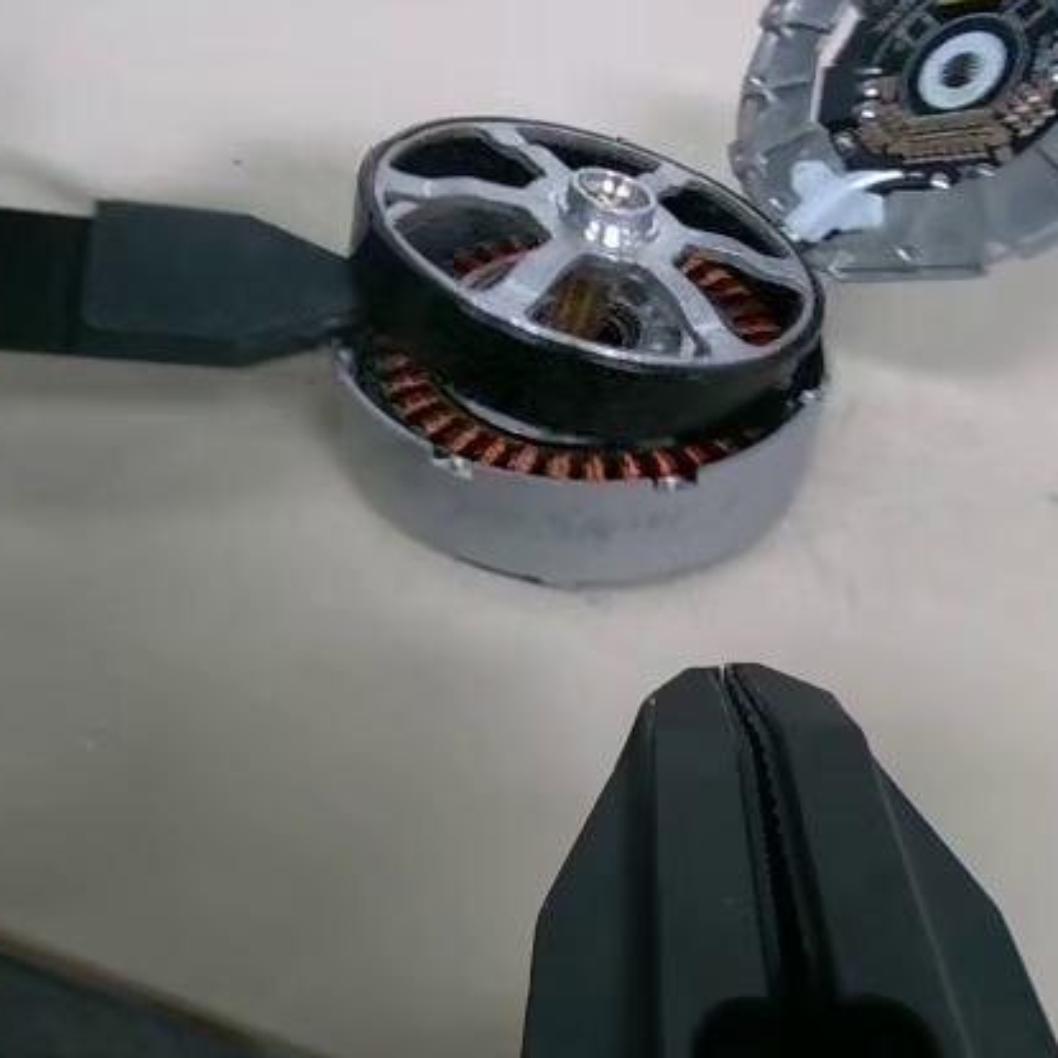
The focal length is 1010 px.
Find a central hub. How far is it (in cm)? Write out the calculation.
Location: (608, 205)
Opposite edges: (567, 193), (655, 229)
Span in the image = sqrt((655 - 567)**2 + (229 - 193)**2) = 95 px
Physical span ~ 1.7 cm
Distance = focal length * physical span / span in the image = 1010 * 1.7 / 95 = 18.1 cm
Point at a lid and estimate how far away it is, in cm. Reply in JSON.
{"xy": [936, 128], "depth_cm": 18.5}
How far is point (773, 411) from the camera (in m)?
0.175
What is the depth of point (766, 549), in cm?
18.7
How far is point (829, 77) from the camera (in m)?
0.197
